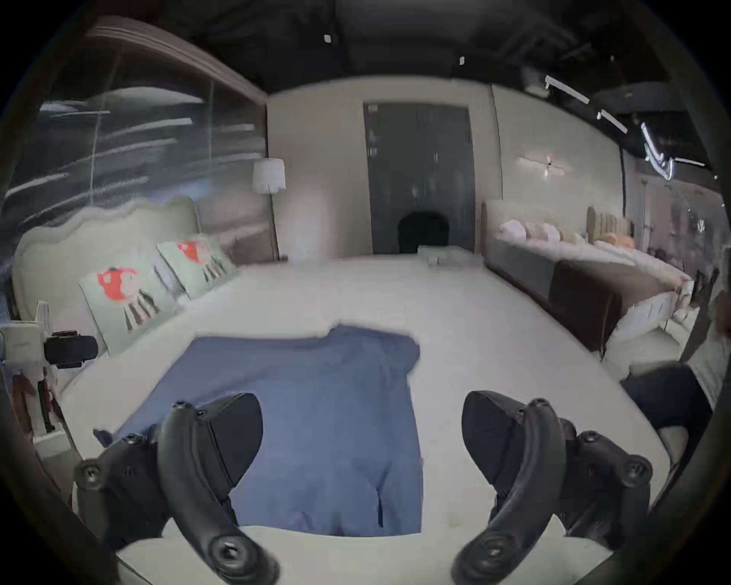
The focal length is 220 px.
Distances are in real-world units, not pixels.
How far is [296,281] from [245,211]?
180.2 cm

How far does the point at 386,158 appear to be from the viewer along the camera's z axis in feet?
8.011

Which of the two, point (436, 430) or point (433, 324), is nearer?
point (436, 430)

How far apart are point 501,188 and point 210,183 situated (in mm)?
3503

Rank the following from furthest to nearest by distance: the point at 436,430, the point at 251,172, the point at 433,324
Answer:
the point at 251,172
the point at 433,324
the point at 436,430

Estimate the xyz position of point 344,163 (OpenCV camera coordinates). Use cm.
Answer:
(-27.7, -169.2, 248.4)

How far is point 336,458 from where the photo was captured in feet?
0.773

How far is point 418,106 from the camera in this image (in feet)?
6.912

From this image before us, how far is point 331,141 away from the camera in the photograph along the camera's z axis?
2.376 meters

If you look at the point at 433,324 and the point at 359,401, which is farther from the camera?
the point at 433,324

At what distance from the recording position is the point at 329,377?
1.293 ft

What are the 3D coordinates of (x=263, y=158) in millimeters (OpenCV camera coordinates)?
(-1400, -1855, 2375)

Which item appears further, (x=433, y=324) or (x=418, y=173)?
(x=418, y=173)

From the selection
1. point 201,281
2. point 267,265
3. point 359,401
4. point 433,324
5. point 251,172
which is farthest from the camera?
point 251,172

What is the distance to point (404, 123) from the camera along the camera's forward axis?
7.316 feet

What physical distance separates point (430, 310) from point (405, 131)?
2730 mm

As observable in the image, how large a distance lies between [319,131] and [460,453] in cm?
325.9

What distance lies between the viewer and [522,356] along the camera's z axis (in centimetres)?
38.7

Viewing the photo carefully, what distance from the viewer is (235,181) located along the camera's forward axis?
188.2cm

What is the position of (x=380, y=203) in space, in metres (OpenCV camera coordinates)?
(0.195, -1.176, 2.676)

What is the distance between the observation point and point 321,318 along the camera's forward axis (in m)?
0.627

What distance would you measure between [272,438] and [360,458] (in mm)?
137

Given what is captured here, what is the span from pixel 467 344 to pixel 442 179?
8.919ft
